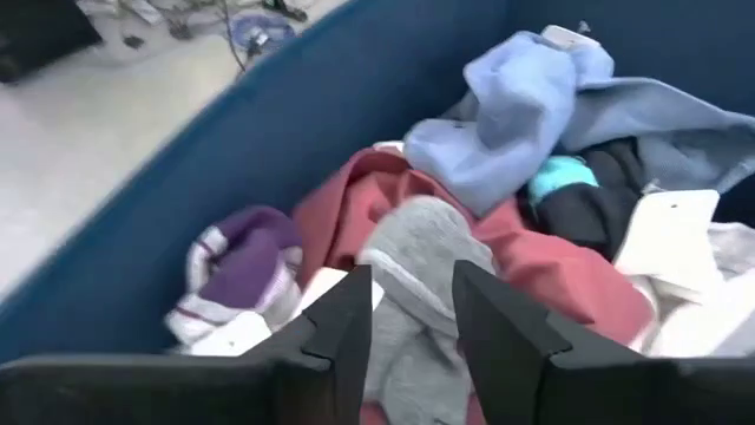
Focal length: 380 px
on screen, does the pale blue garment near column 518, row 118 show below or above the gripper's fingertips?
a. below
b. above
b.
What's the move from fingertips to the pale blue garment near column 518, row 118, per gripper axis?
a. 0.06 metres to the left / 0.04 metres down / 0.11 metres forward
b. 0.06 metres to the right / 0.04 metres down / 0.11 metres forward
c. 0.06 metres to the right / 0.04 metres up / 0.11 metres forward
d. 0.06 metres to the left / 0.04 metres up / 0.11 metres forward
c.
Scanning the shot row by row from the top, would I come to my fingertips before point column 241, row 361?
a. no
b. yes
b.
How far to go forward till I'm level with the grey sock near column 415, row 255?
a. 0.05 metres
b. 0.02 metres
a.
